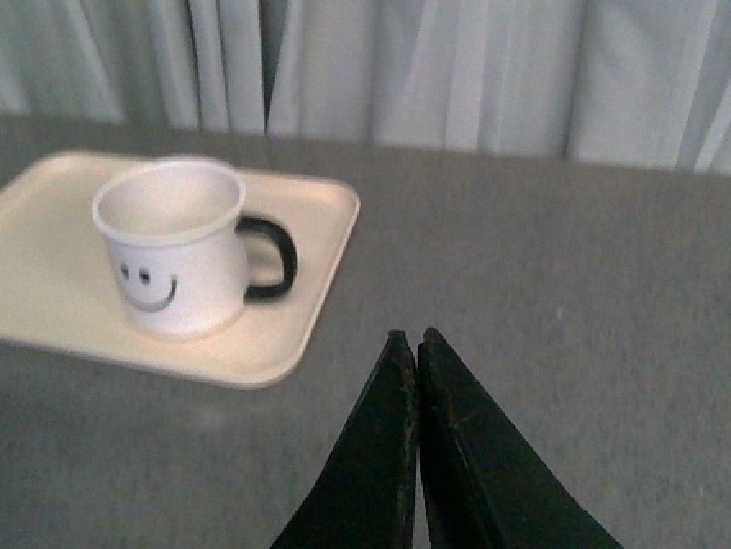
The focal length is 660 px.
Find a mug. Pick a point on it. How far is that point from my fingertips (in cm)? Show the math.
Where the fingertips would meet: at (414, 349), depth ≈ 10.0 cm
Mug: at (171, 220), depth ≈ 46.0 cm
Forward = object depth − fingertip depth = 46.0 − 10.0 = 36.0 cm
Right of the fingertips ≈ -14.3 cm
Down from the fingertips ≈ -1.0 cm
Total distance = √(forward² + right² + down²) = √(36.0² + (-14.3)² + (-1.0)²) = 38.7 cm
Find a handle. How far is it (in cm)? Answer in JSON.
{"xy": [272, 231], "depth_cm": 40.2}
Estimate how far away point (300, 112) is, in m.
0.664
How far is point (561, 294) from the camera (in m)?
0.463
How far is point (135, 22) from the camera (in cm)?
64.9
